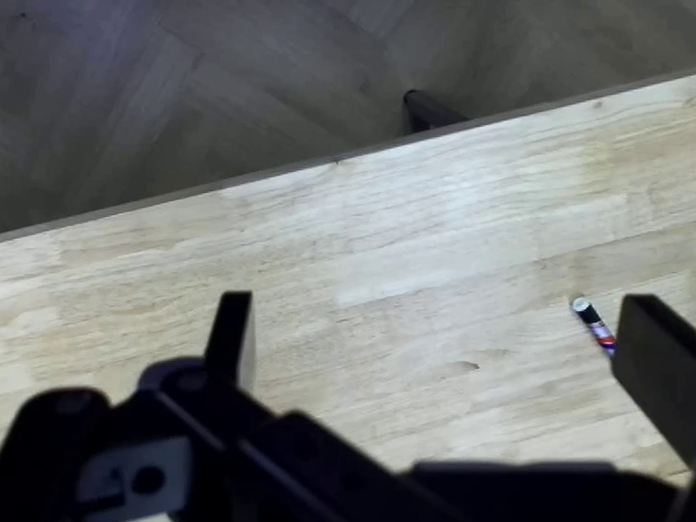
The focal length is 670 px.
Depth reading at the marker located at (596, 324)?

66.7 cm

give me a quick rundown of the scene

A light wooden tabletop fills most of the view, with a darker wood-look floor beyond its edge. A small cylindrical item with a black section and a colourful label lies on the right side of the table, partly hidden by a gripper finger. The dark gripper takes up much of the bottom of the frame.

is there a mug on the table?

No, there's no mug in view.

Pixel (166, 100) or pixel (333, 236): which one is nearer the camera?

pixel (333, 236)

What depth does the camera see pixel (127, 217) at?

55.9 cm

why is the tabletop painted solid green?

It isn't green, it's a pale wood-grain surface.

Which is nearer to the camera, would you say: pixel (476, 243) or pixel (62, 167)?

pixel (476, 243)

